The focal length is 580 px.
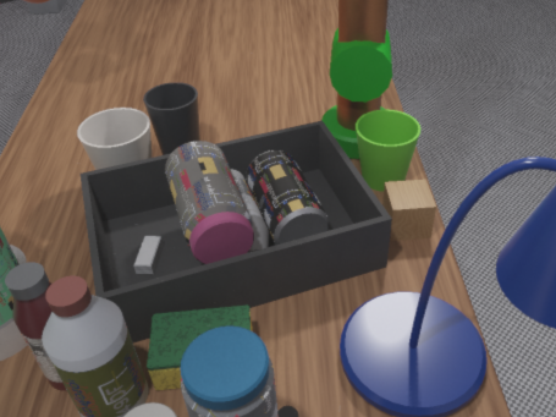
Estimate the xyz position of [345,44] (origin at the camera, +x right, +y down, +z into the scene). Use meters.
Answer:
(0.084, -0.202, 0.717)

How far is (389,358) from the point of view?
0.545m

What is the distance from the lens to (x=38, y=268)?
0.495 meters

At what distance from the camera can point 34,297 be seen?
1.602 ft

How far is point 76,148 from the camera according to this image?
858 millimetres

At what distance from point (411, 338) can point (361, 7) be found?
38.5 cm

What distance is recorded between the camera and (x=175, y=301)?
580mm

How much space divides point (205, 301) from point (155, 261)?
4.13 inches

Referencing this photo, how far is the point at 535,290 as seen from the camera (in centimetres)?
41.4

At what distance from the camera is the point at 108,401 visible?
50.5 cm

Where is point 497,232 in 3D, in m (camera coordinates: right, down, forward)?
(0.622, 0.069, 1.610)

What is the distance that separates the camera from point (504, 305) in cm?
142.2

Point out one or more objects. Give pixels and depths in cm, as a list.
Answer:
- jar [208,202]: 58.3 cm
- cube [409,209]: 65.3 cm
- cup [385,157]: 70.5 cm

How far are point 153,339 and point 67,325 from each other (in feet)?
0.360

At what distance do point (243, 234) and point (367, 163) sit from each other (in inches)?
8.68
